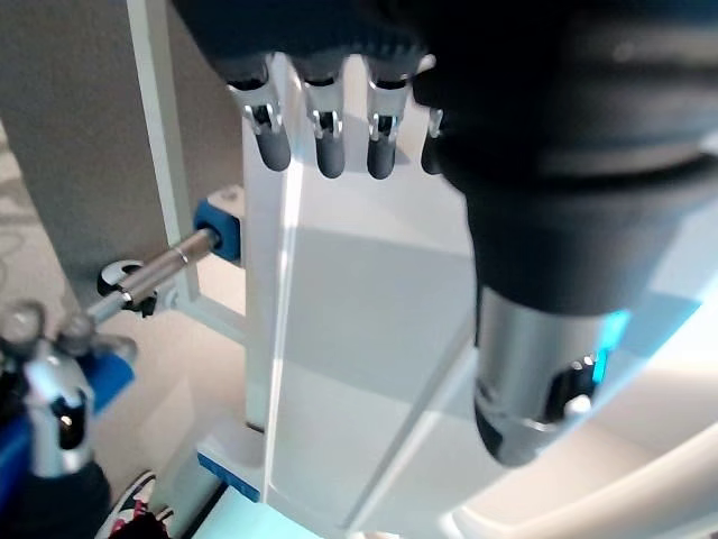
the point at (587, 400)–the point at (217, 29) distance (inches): 4.2
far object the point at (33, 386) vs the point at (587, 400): point at (33, 386)
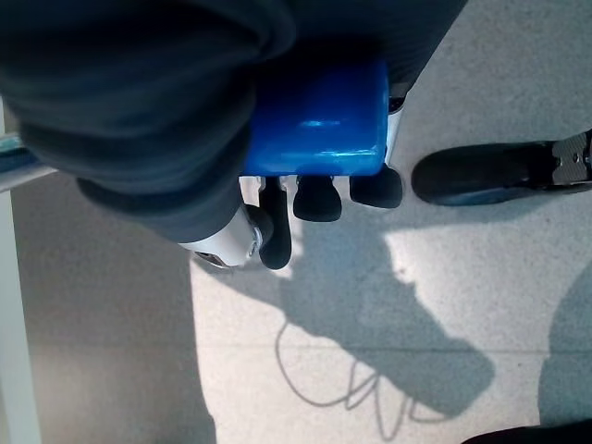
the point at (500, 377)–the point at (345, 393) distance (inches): 8.2
